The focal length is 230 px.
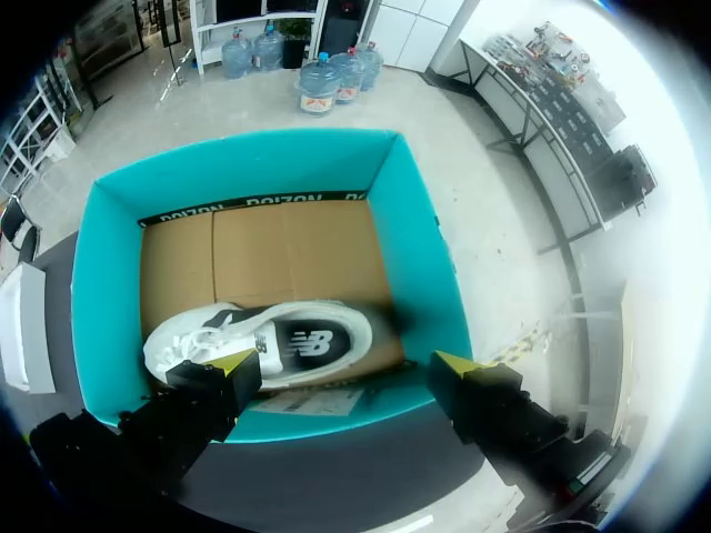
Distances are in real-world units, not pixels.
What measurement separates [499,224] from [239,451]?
76.53 inches

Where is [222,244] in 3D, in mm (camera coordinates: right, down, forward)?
(-187, -36, 314)

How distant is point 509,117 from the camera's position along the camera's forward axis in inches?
71.33

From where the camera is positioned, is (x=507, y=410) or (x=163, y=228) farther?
(x=163, y=228)

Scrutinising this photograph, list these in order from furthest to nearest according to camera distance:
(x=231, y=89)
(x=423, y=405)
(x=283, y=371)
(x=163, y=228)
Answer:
(x=231, y=89) > (x=163, y=228) > (x=283, y=371) > (x=423, y=405)

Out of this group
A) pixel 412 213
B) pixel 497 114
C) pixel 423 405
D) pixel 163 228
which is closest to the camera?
pixel 423 405

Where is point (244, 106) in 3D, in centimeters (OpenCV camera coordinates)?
(-79.7, -126.0, 136.1)

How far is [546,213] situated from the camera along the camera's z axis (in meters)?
1.765

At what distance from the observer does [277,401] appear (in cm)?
22.6

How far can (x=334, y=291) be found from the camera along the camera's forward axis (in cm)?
33.2

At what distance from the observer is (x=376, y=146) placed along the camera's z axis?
263mm

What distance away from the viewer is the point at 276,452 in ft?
0.823

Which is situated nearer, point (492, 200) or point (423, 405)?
point (423, 405)

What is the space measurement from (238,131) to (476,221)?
1783 millimetres

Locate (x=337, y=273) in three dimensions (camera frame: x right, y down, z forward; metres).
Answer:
(-0.016, 0.007, 0.339)

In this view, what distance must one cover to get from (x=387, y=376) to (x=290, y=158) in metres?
0.298

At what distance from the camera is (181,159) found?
19.5 cm

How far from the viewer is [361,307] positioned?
1.091 feet

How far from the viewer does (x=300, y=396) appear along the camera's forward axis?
0.779 feet

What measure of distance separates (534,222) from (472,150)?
0.897 metres

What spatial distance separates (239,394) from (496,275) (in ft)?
5.526

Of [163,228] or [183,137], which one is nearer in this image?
[163,228]

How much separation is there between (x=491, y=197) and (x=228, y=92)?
2.379m
